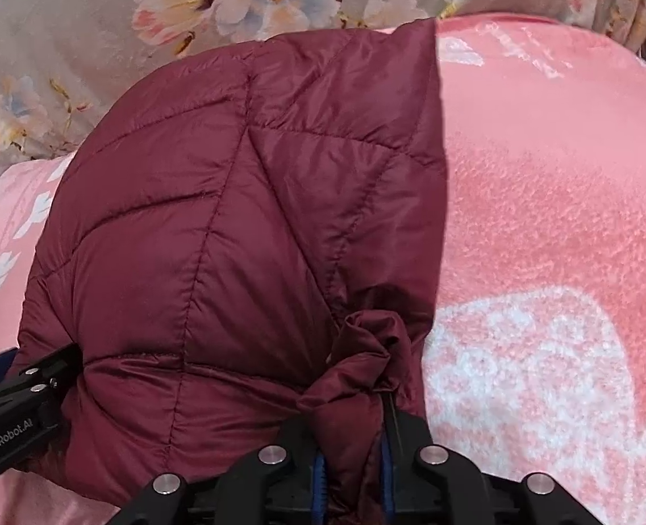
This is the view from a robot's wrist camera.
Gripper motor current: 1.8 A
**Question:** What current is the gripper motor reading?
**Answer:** The gripper motor current is 1.8 A.

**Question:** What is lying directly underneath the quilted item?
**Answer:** A pink and white blanket is underneath it.

**Question:** Range to the pink blanket at (609, 282)? Give it in cm. Just the number.
**Answer:** 12.7

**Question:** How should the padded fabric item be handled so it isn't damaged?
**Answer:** Grip it gently by a fold and lift slowly, so the thin shell and stitching don't snag or tear.

**Question:** hey which is further back, the surface at (578, 270) or the surface at (265, 244)
**Answer:** surface at (578, 270)

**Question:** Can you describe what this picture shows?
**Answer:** Black gripper jaws are at a puffy, quilted maroon item resting on a pink and white blanket, with flower-patterned fabric behind.

**Question:** If I drew a straight line from the pink blanket at (609, 282) to the surface at (422, 284), how long would it be? Give it in cm. Just the number.
**Answer:** 10.5

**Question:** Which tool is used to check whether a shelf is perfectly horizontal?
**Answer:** A spirit level

